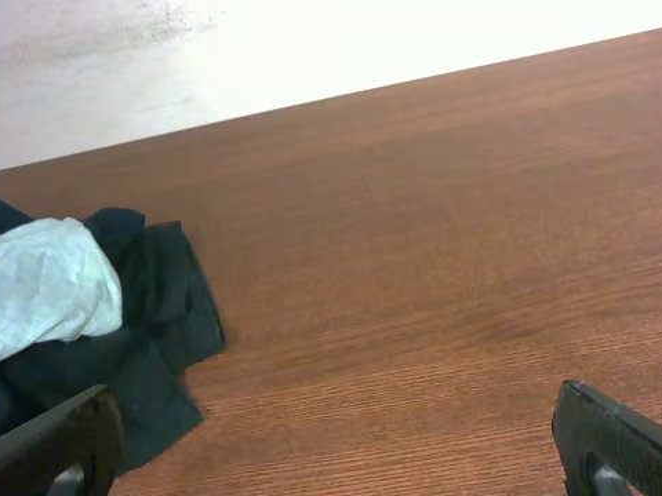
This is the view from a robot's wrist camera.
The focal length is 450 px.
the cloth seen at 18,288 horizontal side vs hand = left
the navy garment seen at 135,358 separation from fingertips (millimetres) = 244
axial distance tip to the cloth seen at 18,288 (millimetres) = 160
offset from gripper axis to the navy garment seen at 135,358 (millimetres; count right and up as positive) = (-135, -123)
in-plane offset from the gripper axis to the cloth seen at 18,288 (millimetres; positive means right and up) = (-195, -68)
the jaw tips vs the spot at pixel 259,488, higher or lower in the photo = higher
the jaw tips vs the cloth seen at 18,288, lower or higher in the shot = lower
